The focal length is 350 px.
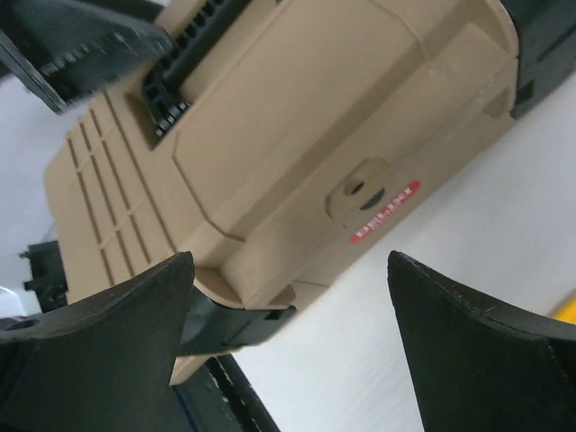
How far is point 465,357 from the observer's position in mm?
82

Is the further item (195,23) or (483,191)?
(483,191)

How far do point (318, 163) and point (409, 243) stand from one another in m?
0.20

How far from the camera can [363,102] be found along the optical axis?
0.18 m

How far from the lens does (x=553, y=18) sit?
16.1 centimetres

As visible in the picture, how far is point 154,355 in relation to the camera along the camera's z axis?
107mm

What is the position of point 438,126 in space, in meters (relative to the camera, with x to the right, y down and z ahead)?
(0.075, -0.044, 0.177)

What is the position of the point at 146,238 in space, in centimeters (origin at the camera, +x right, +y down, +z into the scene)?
(-9.1, 1.6, 22.3)

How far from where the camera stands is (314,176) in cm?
19.5

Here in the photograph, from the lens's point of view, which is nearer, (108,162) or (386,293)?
(108,162)

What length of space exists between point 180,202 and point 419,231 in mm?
238

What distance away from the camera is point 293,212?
0.657ft

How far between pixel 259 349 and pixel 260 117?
30.6cm

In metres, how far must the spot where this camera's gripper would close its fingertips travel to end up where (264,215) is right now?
0.06

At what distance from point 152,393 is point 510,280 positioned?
0.30m

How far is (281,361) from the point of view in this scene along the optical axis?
0.40 metres

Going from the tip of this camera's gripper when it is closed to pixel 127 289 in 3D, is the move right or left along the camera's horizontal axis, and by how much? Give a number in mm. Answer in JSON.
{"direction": "left", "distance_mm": 45}

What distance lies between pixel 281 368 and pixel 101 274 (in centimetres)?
24.0

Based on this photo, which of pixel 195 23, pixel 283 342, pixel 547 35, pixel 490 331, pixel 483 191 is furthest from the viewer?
pixel 283 342

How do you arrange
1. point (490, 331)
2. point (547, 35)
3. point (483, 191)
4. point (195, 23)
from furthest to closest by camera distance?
point (483, 191)
point (195, 23)
point (547, 35)
point (490, 331)

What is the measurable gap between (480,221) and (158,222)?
277 mm

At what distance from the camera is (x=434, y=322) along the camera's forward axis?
10.0 cm

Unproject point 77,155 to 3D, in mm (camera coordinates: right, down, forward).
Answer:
(-178, -49, 296)

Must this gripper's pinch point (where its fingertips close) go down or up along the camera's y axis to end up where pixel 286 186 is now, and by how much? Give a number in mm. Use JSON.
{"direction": "up", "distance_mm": 32}

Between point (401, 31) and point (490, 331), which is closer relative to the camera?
point (490, 331)

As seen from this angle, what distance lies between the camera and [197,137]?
8.83 inches

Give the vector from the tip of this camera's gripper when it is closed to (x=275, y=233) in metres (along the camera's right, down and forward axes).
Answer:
(-0.007, -0.006, 0.055)
